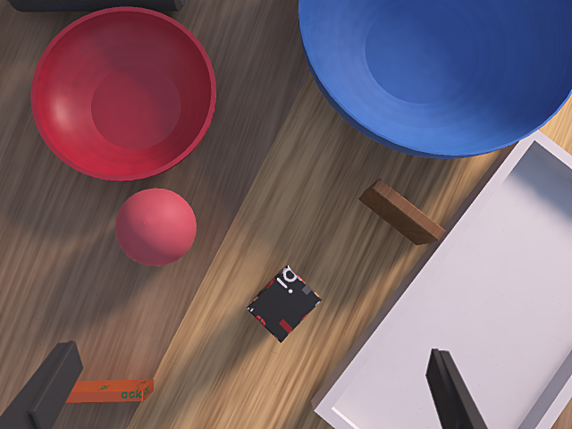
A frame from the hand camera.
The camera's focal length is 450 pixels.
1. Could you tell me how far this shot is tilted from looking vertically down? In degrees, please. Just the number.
8
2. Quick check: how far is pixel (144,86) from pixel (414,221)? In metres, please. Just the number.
0.238
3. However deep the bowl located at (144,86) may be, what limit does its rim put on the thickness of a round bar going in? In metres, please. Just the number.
0.128
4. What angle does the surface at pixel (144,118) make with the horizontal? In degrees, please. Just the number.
0
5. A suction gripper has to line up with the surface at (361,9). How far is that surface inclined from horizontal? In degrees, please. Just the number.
23
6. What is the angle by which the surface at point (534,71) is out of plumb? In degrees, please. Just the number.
51
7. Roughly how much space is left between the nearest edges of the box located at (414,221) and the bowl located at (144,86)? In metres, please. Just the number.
0.127
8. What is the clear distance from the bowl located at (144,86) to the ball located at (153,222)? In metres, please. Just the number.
0.008
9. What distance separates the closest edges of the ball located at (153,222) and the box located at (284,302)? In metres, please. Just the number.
0.059
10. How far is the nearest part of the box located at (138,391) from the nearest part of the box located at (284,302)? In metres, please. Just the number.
0.092
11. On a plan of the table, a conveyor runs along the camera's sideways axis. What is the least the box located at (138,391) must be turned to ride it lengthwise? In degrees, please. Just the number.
0
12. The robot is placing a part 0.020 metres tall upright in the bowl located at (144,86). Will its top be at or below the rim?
Yes.
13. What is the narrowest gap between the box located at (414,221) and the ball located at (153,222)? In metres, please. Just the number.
0.128
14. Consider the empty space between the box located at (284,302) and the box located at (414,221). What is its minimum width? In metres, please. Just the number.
0.082
